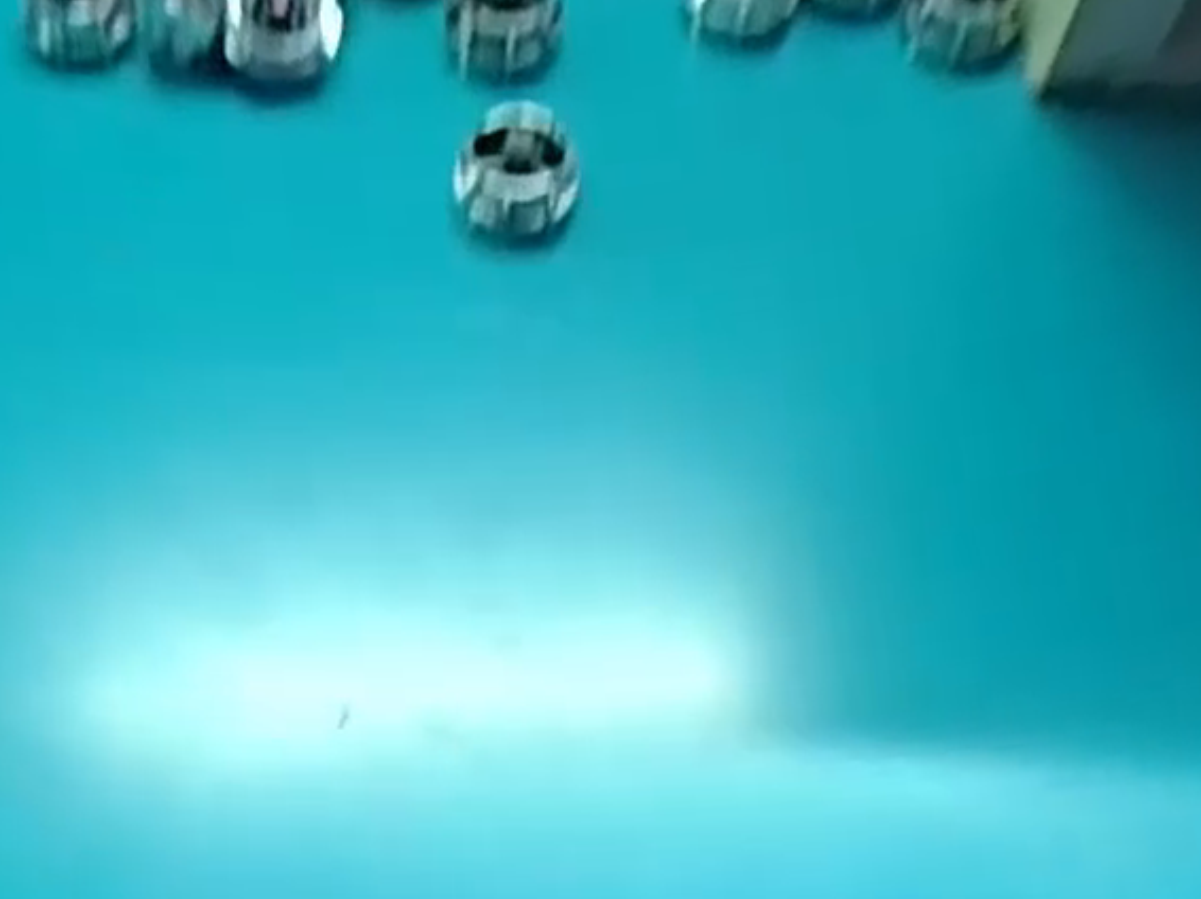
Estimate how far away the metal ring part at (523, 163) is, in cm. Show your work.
Endpoints: (516, 100), (516, 243)
True size ≈ 2.9 cm
Size in pixels = 243 − 100 = 143 px
Focal length ≈ 1590 px
Distance = focal length × true size / size in pixels = 1590 × 2.9 / 143 = 32.2 cm
